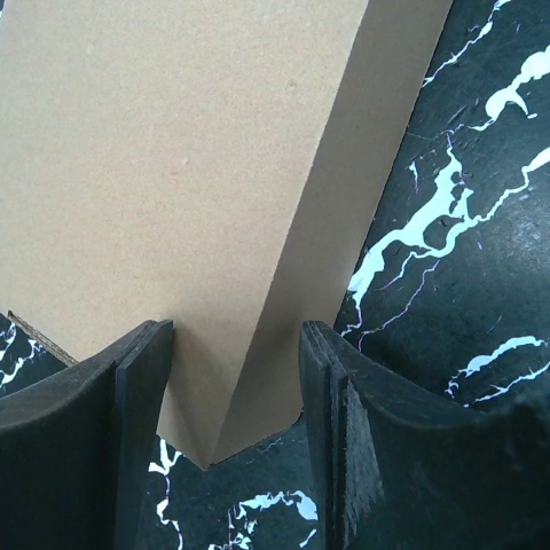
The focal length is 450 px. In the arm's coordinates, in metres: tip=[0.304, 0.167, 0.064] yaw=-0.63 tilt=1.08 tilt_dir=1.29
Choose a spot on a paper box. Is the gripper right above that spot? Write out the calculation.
Paper box: pixel (178, 160)
Going straight down, the gripper lands at: (231, 329)
Gap right in the image ≈ -0.011 m
Gap up in the image ≈ 0.055 m
Image right, in the arm's axes = (cos(yaw), sin(yaw)) = (cos(-0.63), sin(-0.63)) = (0.808, -0.589)
Image up, in the arm's axes = (-sin(yaw), cos(yaw)) = (0.589, 0.808)
Move = gap right × image right + gap up × image up = -0.011 × (0.808, -0.589) + 0.055 × (0.589, 0.808) = (0.024, 0.051) m
Target = tip + move = (0.304, 0.167) + (0.024, 0.051) = (0.328, 0.218) m
Distance to move = √(0.024² + 0.051²) = 0.056 m
Lined up (within 0.02 m)? 0.056 ≥ 0.02, so no
